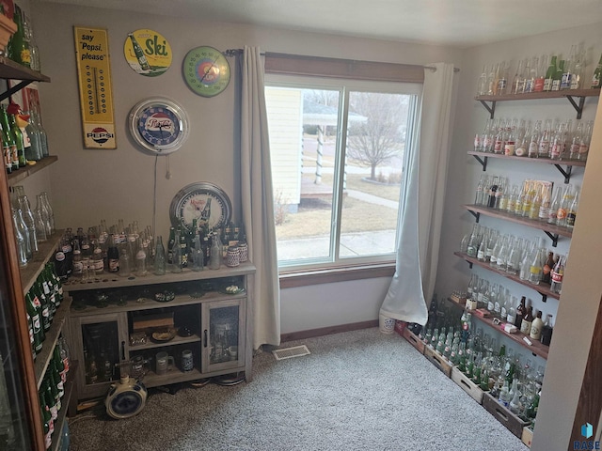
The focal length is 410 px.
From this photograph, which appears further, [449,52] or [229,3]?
[449,52]

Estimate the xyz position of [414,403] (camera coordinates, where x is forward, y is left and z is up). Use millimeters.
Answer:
(2646, -727, -1143)

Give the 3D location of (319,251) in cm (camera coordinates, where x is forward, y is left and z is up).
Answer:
(340, -15, -21)

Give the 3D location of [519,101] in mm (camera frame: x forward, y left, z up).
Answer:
(2811, -1490, 849)

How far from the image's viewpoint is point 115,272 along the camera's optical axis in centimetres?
250

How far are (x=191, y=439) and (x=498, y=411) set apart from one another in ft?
6.02

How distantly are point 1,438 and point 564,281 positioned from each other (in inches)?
84.1

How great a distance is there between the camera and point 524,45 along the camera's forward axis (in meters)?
2.75

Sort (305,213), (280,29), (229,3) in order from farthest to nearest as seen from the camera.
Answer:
(305,213), (280,29), (229,3)

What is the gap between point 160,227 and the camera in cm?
280

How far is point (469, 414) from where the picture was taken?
256cm

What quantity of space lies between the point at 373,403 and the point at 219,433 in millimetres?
973

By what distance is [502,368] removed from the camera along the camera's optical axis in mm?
2803

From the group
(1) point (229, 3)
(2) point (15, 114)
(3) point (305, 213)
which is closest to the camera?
(2) point (15, 114)

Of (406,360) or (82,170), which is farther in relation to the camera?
(406,360)

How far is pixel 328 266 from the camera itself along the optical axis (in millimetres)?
3381

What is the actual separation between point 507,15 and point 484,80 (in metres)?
0.79

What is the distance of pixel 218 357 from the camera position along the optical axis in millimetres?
2736

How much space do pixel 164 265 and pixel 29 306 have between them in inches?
36.4

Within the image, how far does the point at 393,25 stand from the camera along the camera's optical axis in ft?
8.52

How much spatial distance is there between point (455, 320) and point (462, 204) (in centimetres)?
95

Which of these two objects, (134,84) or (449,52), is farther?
(449,52)

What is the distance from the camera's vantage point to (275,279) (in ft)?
9.75
